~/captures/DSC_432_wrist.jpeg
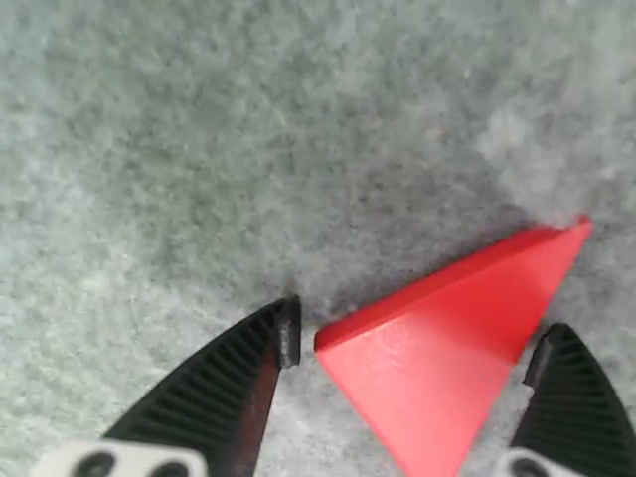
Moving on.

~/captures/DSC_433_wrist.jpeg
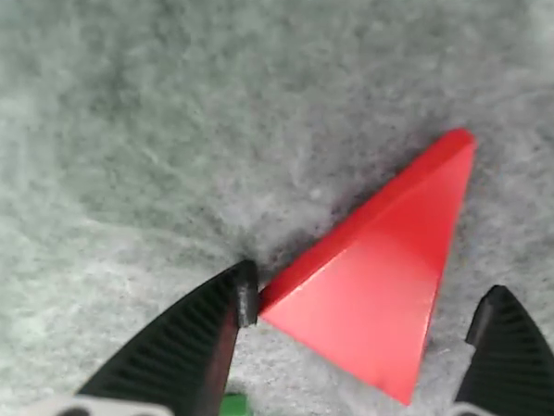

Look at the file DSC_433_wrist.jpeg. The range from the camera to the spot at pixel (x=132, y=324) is 5.0 inches.
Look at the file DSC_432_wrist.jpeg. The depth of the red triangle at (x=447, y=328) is 4.0 inches.
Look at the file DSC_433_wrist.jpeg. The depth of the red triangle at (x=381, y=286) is 4.2 inches.
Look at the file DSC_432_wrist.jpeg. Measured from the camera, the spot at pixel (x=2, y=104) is 3.8 inches away.
